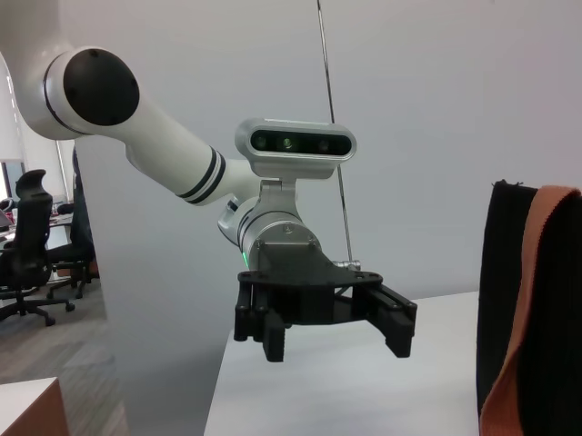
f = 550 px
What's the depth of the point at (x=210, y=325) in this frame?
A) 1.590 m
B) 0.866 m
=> B
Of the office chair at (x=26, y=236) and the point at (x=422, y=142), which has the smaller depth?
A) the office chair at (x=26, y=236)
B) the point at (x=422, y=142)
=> B
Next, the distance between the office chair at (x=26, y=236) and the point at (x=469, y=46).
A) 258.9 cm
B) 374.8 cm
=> B
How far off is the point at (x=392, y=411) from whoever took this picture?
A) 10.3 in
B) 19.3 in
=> B
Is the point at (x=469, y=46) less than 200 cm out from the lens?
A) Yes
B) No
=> A
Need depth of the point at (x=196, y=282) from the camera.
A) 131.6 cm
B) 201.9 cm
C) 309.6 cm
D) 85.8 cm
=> D
